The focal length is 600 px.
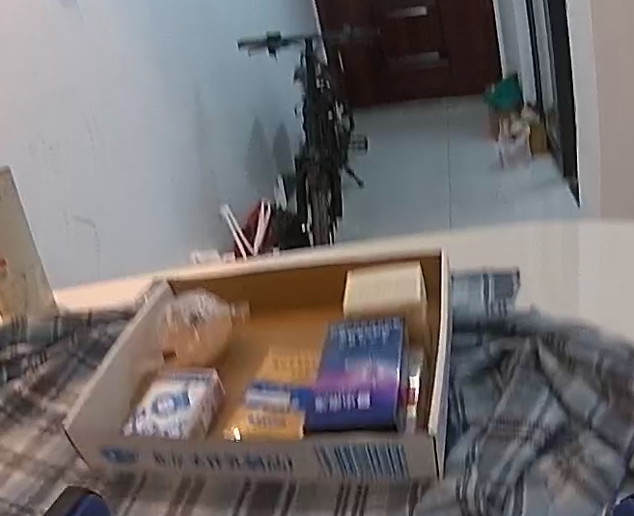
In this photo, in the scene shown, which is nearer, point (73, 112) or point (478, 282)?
point (478, 282)

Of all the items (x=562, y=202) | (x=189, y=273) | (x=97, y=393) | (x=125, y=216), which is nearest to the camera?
(x=97, y=393)

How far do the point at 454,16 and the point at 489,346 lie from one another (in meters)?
3.935

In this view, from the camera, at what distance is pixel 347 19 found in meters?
3.949

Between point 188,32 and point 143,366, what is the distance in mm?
1837

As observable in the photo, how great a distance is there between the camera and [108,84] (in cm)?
151.2

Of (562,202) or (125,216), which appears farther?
(562,202)

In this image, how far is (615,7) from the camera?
4.079 ft

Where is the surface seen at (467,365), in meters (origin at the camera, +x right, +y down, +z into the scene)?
(0.098, 0.069, 0.373)

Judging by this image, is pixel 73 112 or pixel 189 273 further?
pixel 73 112

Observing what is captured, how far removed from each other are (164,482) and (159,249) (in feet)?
4.687

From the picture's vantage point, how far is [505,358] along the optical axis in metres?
0.366

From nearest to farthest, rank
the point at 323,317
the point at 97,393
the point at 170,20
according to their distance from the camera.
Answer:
the point at 97,393 < the point at 323,317 < the point at 170,20

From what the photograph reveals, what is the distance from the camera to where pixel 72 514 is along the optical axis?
3.59 inches

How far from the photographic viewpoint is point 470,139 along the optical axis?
10.704 ft

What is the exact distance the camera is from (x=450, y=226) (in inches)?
91.69

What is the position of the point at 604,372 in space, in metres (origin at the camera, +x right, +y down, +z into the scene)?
(0.162, 0.062, 0.302)

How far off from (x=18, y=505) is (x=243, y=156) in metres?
2.194

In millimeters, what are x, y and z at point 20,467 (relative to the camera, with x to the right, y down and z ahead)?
(-225, 150, 385)

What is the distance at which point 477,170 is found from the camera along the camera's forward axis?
110.08 inches

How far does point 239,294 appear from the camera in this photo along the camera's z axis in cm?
48.8

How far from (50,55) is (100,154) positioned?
0.303 meters

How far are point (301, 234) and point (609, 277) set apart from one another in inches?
65.99
